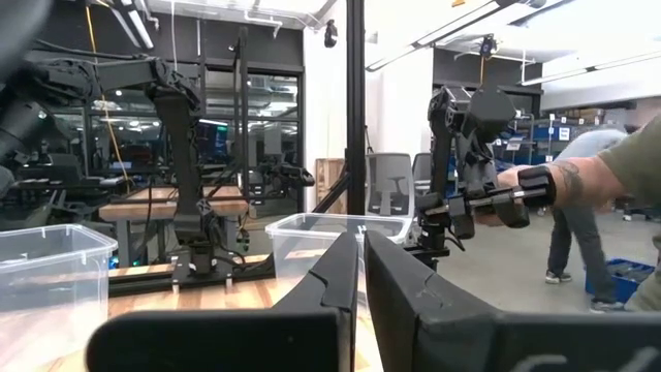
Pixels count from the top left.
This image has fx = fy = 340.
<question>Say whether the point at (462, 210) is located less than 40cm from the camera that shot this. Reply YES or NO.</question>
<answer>NO</answer>
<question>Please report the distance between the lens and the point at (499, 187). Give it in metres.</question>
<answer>0.497m</answer>
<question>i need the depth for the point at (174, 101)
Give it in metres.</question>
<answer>0.608m</answer>
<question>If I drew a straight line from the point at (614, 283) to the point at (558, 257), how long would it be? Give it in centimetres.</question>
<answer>44.3cm</answer>
